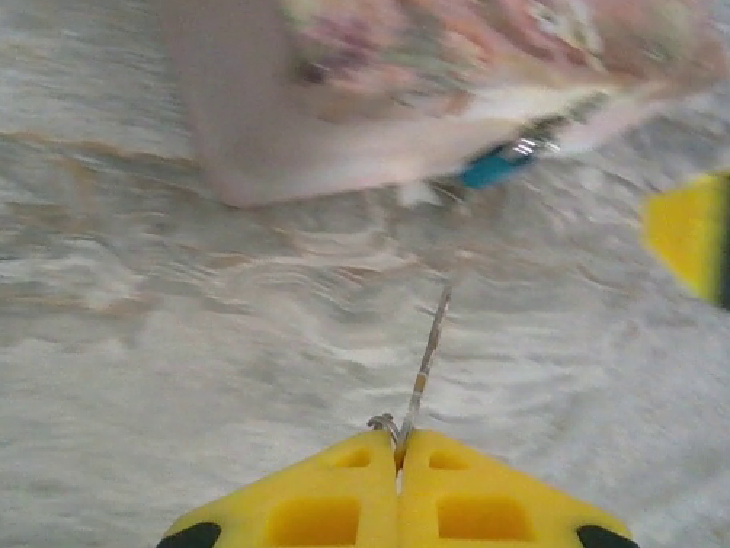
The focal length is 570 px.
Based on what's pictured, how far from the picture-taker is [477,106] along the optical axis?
173 millimetres

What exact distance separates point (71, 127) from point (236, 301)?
7.8 cm

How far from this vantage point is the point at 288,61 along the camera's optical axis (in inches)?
5.44

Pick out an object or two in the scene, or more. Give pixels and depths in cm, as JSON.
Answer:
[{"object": "key", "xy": [425, 358], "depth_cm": 22.8}, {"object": "padlock", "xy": [499, 164], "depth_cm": 24.5}]

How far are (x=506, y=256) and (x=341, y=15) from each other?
0.536 feet

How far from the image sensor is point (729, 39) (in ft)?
1.620

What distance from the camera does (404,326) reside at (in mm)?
234

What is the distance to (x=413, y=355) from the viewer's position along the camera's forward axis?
0.232m

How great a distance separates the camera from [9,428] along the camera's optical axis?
158mm

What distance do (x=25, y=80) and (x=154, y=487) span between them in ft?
0.441

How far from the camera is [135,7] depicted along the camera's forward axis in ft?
0.684

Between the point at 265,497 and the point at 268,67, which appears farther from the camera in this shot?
the point at 268,67

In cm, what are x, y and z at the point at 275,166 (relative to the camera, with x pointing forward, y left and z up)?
(18.0, 2.8, 3.4)

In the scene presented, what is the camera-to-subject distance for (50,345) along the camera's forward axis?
0.168 metres

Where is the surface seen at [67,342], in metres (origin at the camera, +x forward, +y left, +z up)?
(0.170, 0.088, -0.020)

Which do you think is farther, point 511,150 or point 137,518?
point 511,150

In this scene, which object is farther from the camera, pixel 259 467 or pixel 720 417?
pixel 720 417

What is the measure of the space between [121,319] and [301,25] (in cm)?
10.5
